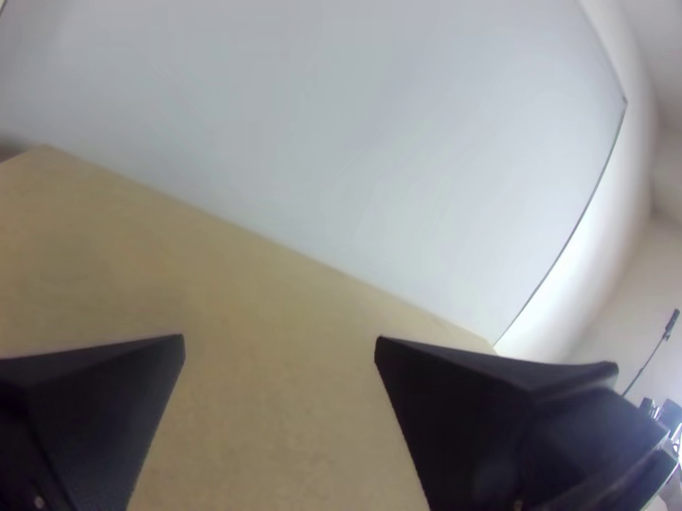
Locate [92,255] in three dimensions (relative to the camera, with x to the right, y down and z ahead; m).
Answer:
(-0.225, -0.002, 0.236)

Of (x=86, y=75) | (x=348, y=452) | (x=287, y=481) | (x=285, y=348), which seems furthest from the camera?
(x=86, y=75)

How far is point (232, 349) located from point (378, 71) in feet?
1.917

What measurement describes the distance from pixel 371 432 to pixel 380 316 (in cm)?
26.6

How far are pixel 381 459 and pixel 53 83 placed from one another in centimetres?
79.7

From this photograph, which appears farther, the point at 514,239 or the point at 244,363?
the point at 514,239

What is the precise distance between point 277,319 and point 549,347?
177.4 cm

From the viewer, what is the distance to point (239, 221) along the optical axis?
2.151 ft

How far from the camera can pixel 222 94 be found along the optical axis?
1.704 ft

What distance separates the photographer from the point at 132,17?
384 mm

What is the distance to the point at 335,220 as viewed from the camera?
72.5 centimetres

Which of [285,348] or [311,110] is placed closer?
[285,348]

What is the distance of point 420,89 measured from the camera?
2.071 ft

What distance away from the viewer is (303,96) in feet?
1.870

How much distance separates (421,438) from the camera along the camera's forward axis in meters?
0.080

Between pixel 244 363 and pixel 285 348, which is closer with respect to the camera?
pixel 244 363

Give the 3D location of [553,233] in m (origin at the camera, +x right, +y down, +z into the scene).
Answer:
(0.797, -0.083, 1.023)

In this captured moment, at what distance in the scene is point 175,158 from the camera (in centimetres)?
54.8

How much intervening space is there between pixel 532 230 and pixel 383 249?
57.9 cm

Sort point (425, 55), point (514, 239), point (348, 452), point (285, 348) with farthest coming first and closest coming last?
point (514, 239)
point (425, 55)
point (285, 348)
point (348, 452)

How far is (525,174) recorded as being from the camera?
0.842 meters

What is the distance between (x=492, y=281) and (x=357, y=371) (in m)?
0.828

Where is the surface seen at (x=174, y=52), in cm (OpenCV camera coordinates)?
(-28.0, -37.5, 45.0)
